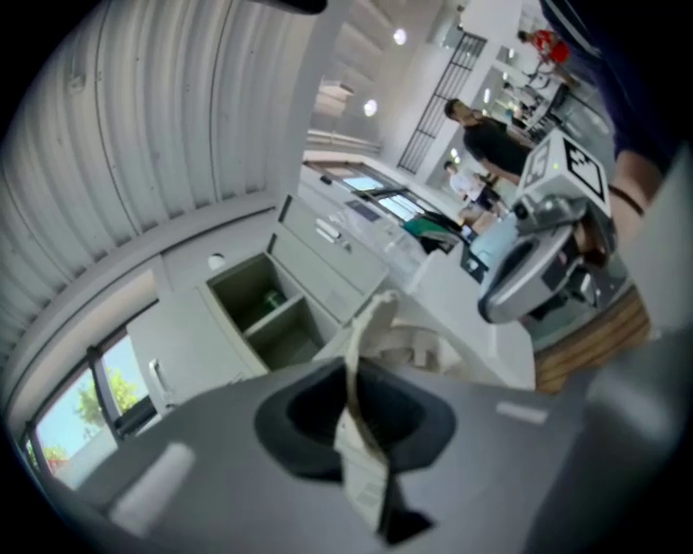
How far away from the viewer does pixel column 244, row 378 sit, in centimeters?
33.5

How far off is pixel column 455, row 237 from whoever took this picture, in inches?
69.5

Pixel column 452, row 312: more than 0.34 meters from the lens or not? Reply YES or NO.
YES

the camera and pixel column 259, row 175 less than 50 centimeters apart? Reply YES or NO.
NO

